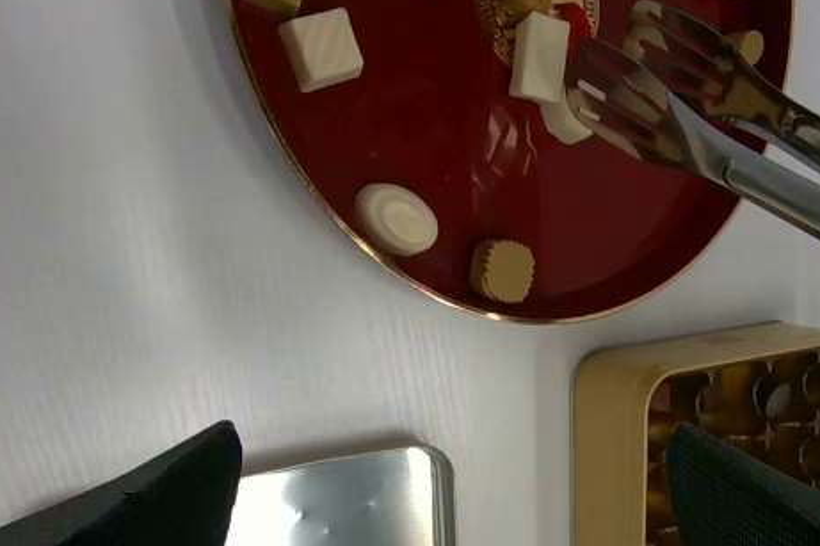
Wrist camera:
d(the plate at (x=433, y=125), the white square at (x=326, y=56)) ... 58 mm.
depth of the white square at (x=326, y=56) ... 272 mm.
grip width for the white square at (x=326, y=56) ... 27 mm.
